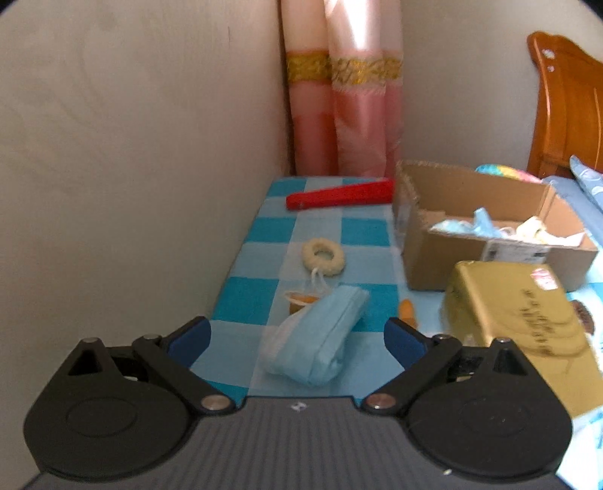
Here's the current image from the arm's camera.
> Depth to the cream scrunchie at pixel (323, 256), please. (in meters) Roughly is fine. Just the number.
0.28
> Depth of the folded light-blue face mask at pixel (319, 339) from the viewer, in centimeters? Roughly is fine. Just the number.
17
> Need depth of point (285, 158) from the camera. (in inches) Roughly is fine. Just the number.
21
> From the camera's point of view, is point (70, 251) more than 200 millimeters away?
No
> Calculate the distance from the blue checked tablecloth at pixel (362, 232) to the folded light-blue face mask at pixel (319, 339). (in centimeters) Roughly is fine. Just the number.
18
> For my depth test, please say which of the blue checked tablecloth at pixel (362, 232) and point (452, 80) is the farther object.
point (452, 80)
